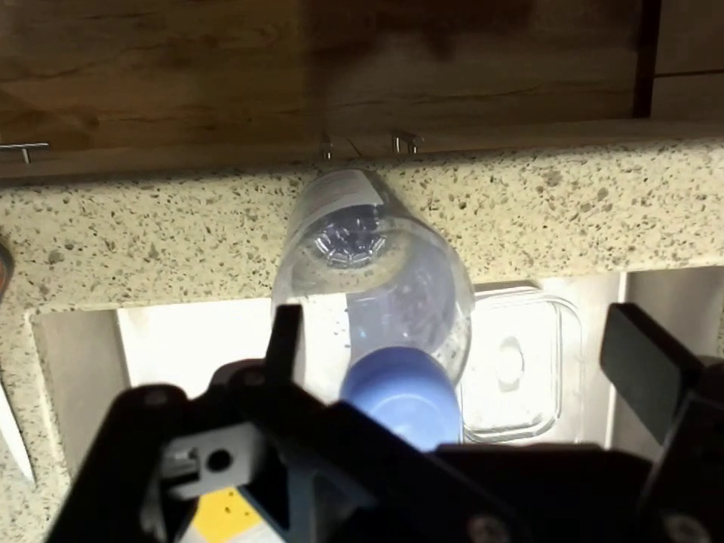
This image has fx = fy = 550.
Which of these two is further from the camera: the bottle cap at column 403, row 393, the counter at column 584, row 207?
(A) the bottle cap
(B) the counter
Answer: (B)
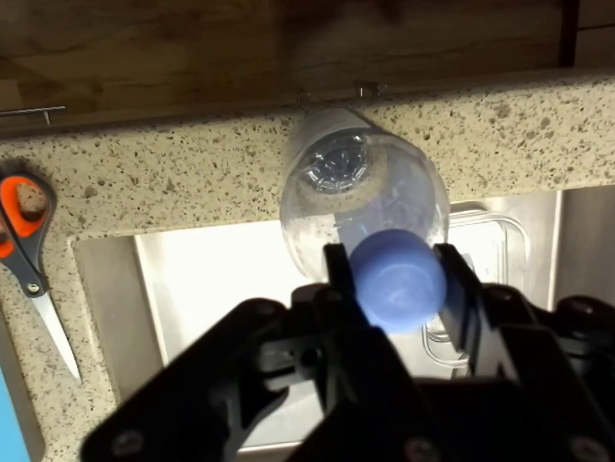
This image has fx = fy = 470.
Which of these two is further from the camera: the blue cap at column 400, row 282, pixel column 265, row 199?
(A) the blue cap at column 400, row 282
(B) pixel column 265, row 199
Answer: (B)
